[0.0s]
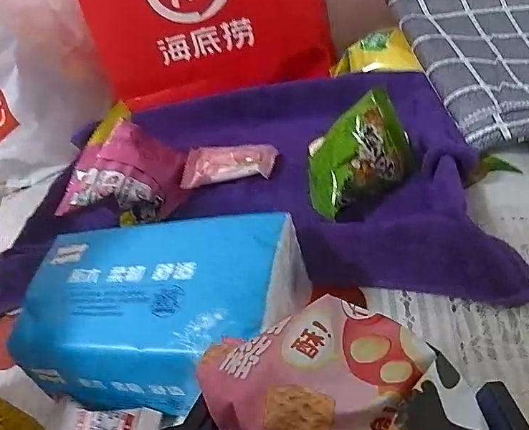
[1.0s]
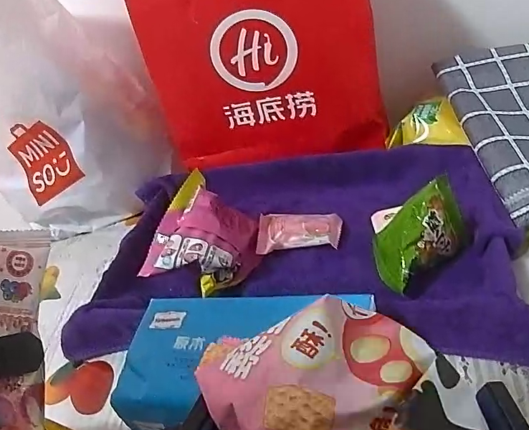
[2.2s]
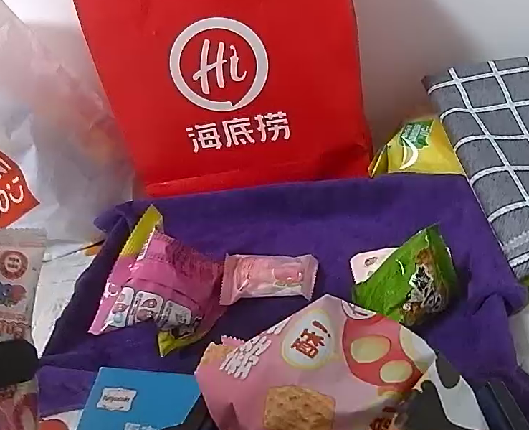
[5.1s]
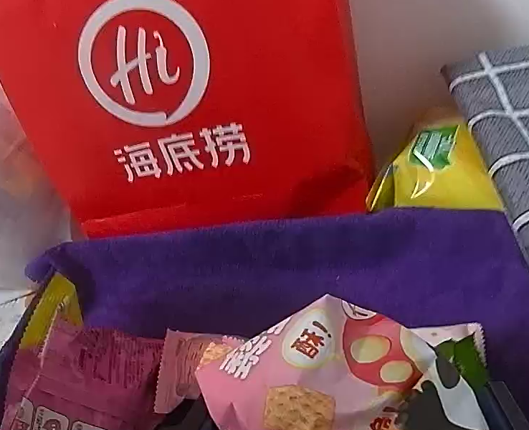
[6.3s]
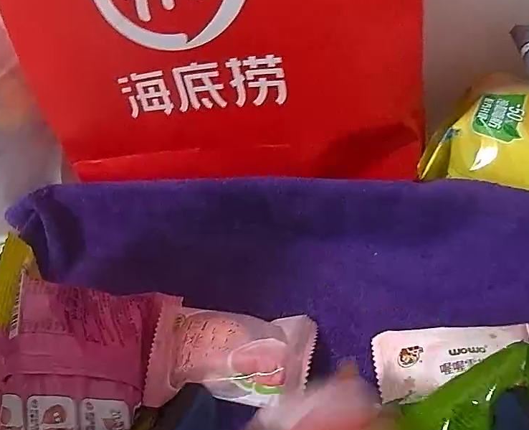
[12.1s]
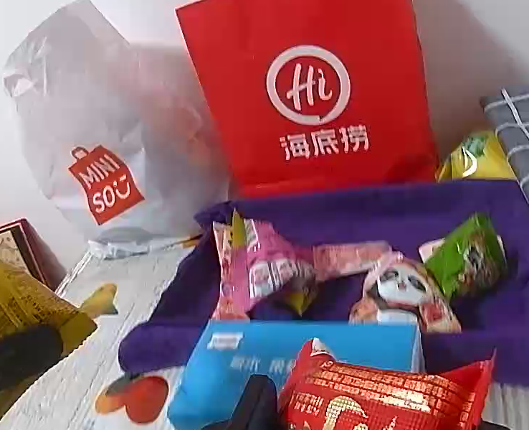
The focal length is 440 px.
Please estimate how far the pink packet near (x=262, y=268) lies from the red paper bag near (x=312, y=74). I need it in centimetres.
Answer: 19.7
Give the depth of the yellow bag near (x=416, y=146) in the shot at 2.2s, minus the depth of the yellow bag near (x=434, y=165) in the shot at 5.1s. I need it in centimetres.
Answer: 11.8
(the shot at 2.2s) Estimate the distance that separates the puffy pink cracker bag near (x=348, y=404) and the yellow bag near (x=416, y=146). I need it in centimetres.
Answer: 34.3
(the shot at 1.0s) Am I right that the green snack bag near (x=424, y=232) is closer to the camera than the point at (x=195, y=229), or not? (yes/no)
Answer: yes
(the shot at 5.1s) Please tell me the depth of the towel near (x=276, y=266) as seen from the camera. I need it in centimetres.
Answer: 28.5
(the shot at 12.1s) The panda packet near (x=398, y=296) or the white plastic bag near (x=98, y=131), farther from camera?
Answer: white plastic bag
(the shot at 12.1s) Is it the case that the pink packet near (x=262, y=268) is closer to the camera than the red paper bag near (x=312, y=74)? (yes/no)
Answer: yes
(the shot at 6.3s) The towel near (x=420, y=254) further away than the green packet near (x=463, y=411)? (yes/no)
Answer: yes
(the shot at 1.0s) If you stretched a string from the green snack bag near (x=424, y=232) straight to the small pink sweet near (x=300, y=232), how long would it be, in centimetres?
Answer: 11.6
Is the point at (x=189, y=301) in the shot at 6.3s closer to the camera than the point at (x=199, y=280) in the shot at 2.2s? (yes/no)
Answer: yes
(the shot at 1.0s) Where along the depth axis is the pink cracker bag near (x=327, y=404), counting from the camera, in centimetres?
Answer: 8.0
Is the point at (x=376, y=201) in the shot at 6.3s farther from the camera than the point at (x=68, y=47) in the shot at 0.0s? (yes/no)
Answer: no
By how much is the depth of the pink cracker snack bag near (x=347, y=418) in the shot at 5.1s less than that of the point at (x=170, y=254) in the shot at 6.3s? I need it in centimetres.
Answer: 18.3
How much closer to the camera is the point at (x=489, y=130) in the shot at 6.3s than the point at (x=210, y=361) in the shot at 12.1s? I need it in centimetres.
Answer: 7.1
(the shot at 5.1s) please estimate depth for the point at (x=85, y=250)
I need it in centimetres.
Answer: 32.8
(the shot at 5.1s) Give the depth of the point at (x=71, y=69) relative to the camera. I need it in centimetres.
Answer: 24.5
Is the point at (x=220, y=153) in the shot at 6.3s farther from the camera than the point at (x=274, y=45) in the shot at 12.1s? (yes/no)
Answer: no
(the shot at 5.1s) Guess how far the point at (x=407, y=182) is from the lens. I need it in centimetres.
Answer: 26.9
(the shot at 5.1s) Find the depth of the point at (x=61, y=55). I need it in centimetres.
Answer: 23.9
